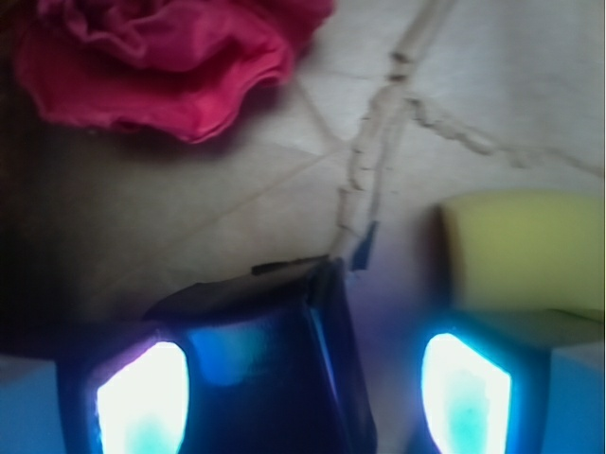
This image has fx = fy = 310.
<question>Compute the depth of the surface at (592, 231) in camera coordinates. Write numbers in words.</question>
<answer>Seventy-seven millimetres.</answer>
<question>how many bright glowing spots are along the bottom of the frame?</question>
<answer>There are two bright glowing spots.</answer>
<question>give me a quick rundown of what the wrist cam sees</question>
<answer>A dark, glossy object sits low in the frame between two glowing gripper fingers, on a pale creased surface. There's a crumpled pinkish-red cloth-like item at the top left and a yellow-green object at the right. The image is dim and a bit blurry, with a blue-cyan glow near the bottom.</answer>
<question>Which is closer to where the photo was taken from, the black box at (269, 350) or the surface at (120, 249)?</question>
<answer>The black box at (269, 350).</answer>
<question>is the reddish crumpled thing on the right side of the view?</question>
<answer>No, it's at the top left.</answer>
